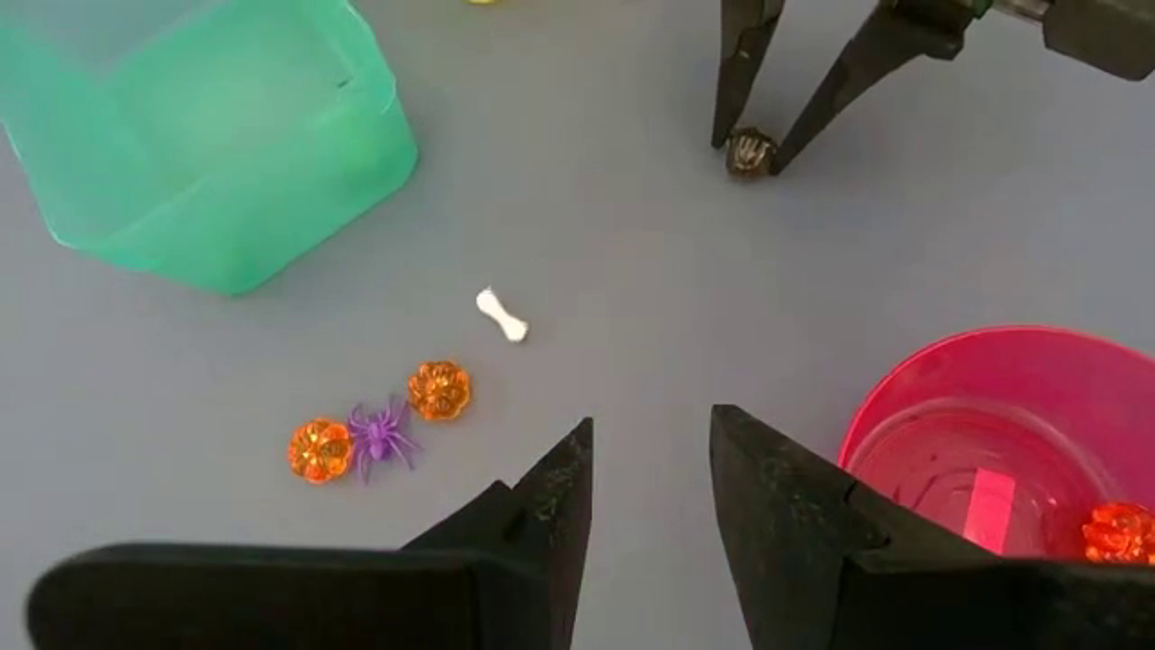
[request] To widen the gap between the white bone and the orange trinket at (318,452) by nudging only the orange trinket, which side of the orange trinket do you touch, right or left, in the camera's view? Answer in JSON.
[reply] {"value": "right"}
[request] If the photo were cut vertically halfway between the orange trinket and the white bone, would the white bone be on the right or left piece? Answer in JSON.
[reply] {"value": "right"}
[request] Suppose the pink bowl at (1000,436) gets flicked horizontally so it crosses the whole picture before leaving. Does it go left or right? Answer in JSON.
[reply] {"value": "left"}
